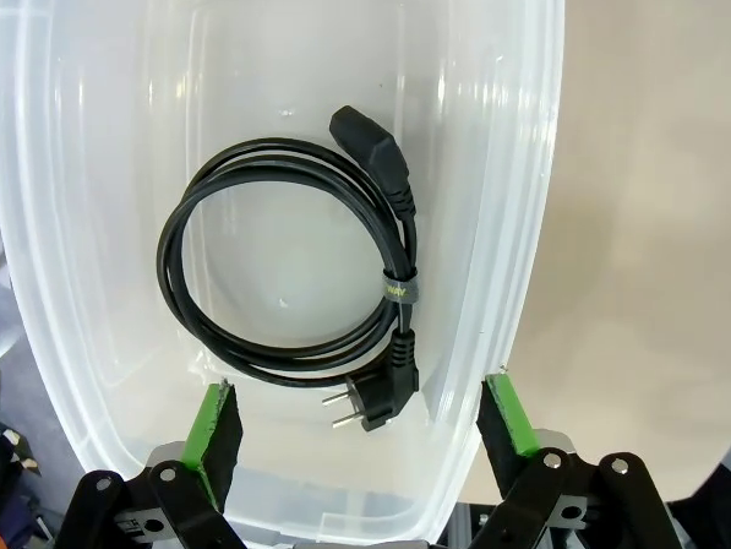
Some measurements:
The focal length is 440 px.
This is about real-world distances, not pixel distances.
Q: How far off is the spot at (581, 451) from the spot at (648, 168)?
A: approximately 22.8cm
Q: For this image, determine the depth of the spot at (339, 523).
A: approximately 23.2cm
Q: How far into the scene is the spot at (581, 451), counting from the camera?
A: approximately 31.6cm
